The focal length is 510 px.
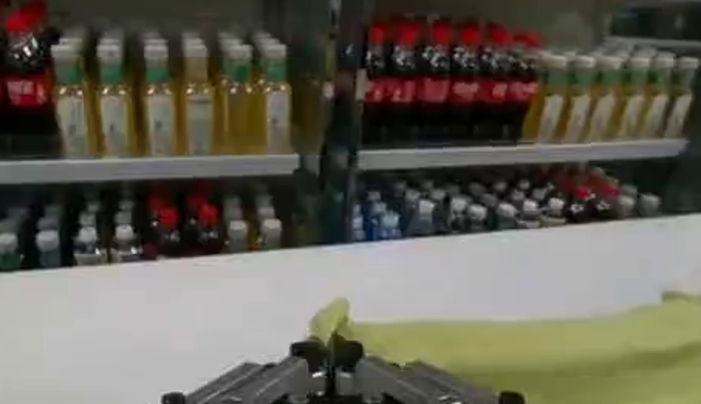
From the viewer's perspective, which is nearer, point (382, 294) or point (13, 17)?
point (382, 294)

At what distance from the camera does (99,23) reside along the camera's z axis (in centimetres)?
105.3

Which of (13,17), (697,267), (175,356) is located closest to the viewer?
(175,356)

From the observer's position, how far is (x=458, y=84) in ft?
3.622

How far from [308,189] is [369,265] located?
1.707 feet

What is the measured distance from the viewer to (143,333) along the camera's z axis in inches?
13.83

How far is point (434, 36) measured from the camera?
3.531 ft

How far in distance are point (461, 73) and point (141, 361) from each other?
937mm

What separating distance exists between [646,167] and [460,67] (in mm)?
722

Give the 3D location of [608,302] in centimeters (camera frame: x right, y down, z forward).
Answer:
(22.6, 8.9, 47.2)

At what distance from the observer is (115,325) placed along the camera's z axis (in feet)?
1.168

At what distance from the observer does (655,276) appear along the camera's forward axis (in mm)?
527

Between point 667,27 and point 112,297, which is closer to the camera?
point 112,297

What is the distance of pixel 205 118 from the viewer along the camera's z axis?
36.59 inches

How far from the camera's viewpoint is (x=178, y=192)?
1.063 metres

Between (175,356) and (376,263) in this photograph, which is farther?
(376,263)

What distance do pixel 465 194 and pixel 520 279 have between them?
2.809 feet

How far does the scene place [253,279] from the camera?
437 mm

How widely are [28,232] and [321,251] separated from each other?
0.755 metres

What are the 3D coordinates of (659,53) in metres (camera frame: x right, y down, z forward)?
(0.735, -0.354, 1.320)

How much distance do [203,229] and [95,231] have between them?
0.211 m

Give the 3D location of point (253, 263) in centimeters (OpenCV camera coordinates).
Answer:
(-9.1, 5.7, 46.2)

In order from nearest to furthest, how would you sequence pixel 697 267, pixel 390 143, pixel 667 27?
pixel 697 267
pixel 390 143
pixel 667 27
